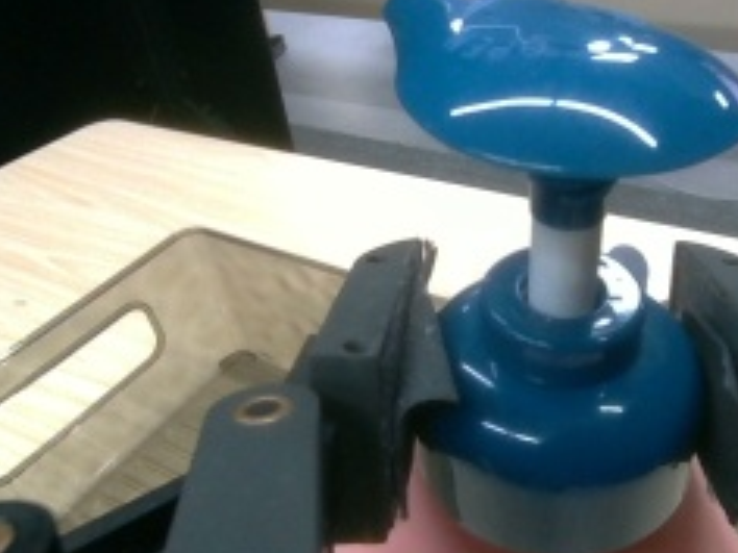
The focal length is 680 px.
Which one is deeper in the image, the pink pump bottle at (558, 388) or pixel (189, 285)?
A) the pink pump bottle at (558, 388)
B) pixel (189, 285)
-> B
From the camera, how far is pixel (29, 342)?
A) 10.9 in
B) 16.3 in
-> A
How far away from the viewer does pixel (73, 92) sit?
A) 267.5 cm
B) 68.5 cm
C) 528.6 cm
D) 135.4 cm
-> D
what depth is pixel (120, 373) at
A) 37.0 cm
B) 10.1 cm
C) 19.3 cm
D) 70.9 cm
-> A
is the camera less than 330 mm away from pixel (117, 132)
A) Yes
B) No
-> B
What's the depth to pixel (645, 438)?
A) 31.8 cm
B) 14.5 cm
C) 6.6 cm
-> C
